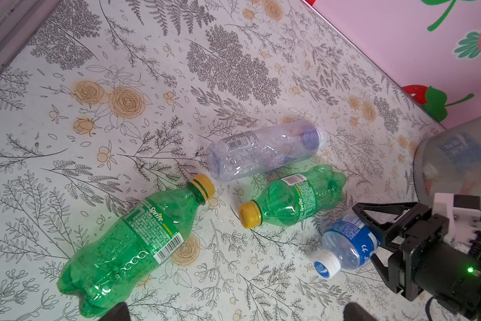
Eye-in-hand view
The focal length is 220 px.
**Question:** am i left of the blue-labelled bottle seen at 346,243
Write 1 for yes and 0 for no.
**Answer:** 1

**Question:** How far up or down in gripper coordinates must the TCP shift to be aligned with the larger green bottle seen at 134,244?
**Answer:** 4.4 cm down

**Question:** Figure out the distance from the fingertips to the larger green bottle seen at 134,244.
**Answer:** 14.1 cm

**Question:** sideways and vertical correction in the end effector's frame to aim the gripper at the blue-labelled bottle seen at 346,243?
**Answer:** 14.7 cm right, 10.3 cm down

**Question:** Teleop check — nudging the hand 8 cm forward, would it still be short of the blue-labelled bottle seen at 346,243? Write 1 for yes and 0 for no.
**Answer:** 1

